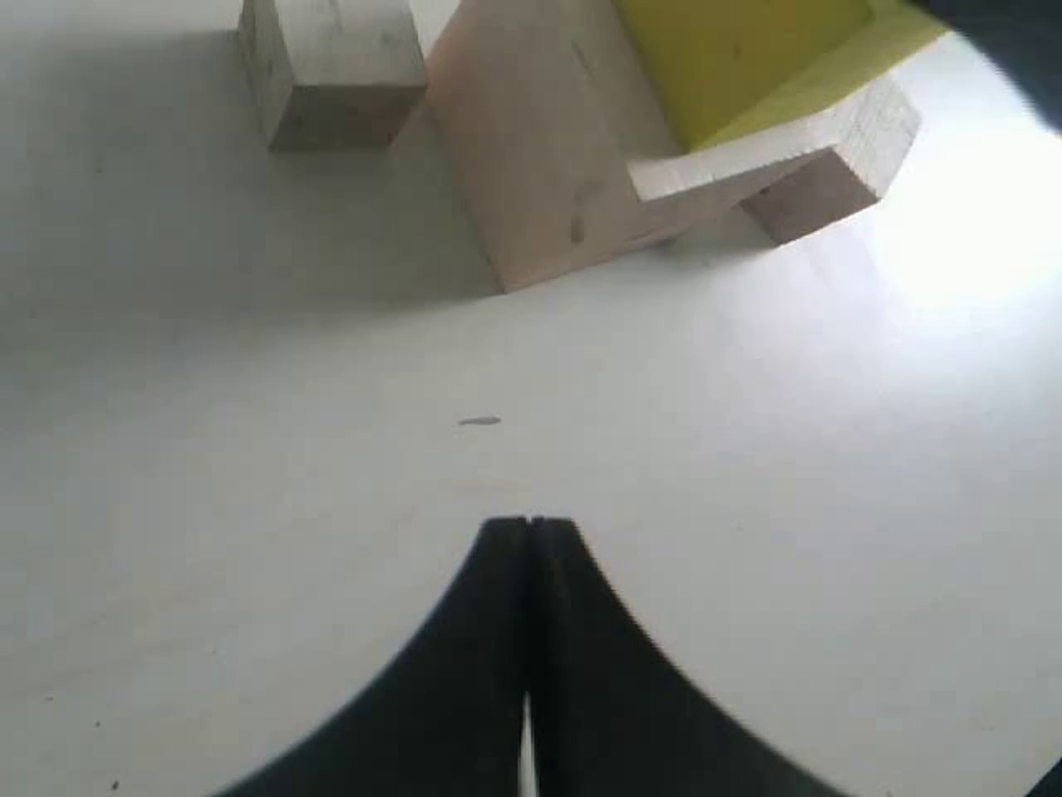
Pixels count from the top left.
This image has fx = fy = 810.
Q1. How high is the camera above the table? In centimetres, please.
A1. It's 23.1 cm up.

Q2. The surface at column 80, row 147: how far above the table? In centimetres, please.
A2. It's 0.0 cm up.

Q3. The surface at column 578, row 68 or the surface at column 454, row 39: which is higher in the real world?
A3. The surface at column 578, row 68 is higher.

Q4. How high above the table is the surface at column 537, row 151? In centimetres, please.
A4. Its height is 4.7 cm.

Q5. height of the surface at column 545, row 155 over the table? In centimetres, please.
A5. It's 5.1 cm up.

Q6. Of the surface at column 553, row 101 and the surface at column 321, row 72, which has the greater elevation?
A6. It's the surface at column 553, row 101.

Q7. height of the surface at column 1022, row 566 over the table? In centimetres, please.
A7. It's 0.0 cm up.

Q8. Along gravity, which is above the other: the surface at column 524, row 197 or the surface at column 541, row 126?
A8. The surface at column 541, row 126 is higher.

